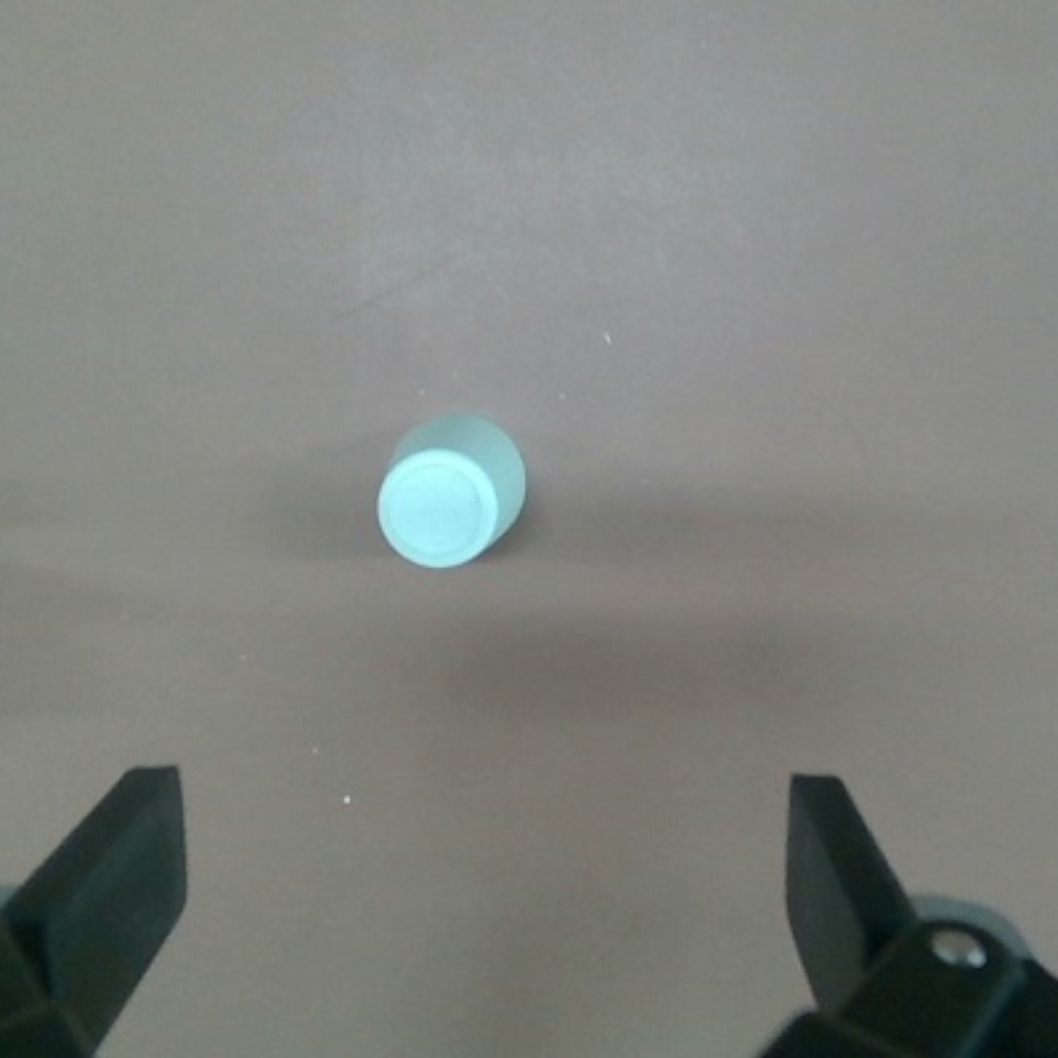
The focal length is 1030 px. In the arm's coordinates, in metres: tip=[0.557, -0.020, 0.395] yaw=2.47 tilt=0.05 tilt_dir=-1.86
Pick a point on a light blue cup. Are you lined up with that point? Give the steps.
Light blue cup: pixel (454, 489)
Going straight down, the gripper lands at: (550, 483)
Gap right in the picture ≈ -0.042 m
Gap up in the picture ≈ 0.008 m
Picture right, in the arm's axes = (cos(yaw), sin(yaw)) = (cos(2.47), sin(2.47)) = (-0.783, 0.622)
Picture up, in the arm's axes = (-sin(yaw), cos(yaw)) = (-0.622, -0.783)
Move = gap right × picture right + gap up × picture up = -0.042 × (-0.783, 0.622) + 0.008 × (-0.622, -0.783) = (0.028, -0.032) m
Target = tip + move = (0.557, -0.020) + (0.028, -0.032) = (0.585, -0.052) m
Distance to move = √(0.028² + (-0.032)²) = 0.043 m
Lined up (within 0.02 m)? 0.043 ≥ 0.02, so no
